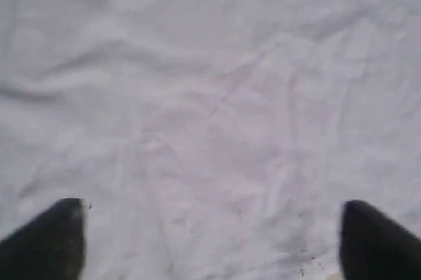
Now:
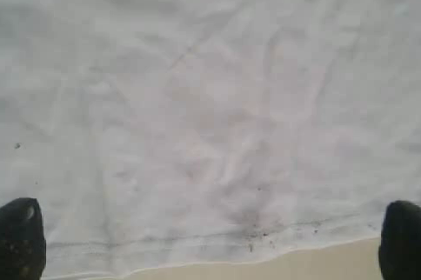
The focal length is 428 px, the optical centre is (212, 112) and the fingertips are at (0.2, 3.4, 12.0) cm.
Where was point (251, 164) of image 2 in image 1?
[289, 194]
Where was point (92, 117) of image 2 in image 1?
[148, 172]
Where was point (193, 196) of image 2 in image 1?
[243, 231]
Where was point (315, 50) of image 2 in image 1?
[330, 83]
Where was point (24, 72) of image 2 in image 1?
[90, 142]
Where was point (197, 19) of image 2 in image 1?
[225, 73]
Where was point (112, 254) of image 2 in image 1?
out of view
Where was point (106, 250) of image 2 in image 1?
out of view
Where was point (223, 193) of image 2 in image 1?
[269, 224]
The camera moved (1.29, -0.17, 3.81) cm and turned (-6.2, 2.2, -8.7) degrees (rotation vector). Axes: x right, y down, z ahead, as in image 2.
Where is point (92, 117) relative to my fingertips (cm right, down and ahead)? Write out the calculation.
Same point in image 1: (148, 172)
Lens distortion: small
Without the rotation = (148, 172) rotated by (6.2, -2.2, 8.7) degrees = (127, 114)
Disparity in x = 127 - 92 = 35 px
Pixels from centre = 127 - 212 = -85 px
Depth = (focal length · move right - pixels from centre · move ahead) / disparity = (428 · 1.29 - (-85) · 3.81) / 35 = (552.12 - (-323.85)) / 35 = 875.97 / 35 = 25.0 cm
Right of the camera = (x - centre x) · depth / focal length = (92 - 212) · 25.0 / 428 = -7.0 cm
Down from the camera = (y - centre y) · depth / focal length = (117 - 112) · 25.0 / 428 = 0.3 cm
Offset = (right, down, depth) - fingertips = (-7.0, 0.3, 25.0) - (0.2, 3.4, 12.0) = (-7.2, -3.1, 13.0) cm
Is that point where the fingertips would close? no
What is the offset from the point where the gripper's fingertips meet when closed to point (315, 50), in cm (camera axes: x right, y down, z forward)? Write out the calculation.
Same point in image 1: (330, 83)
Lens distortion: small
Without the rotation = (330, 83) rotated by (6.2, -2.2, 8.7) degrees = (320, 54)
Disparity in x = 320 - 315 = 5 px, too small to triangulate
Estimated depth ≈ 27.0 cm
Right of the camera = (x - centre x) · depth / focal length = (315 - 212) · 27.0 / 428 = 6.5 cm
Down from the camera = (y - centre y) · depth / focal length = (50 - 112) · 27.0 / 428 = -3.9 cm
Offset = (right, down, depth) - fingertips = (6.5, -3.9, 27.0) - (0.2, 3.4, 12.0) = (6.3, -7.3, 15.0) cm
Is that point where the fingertips would close? no
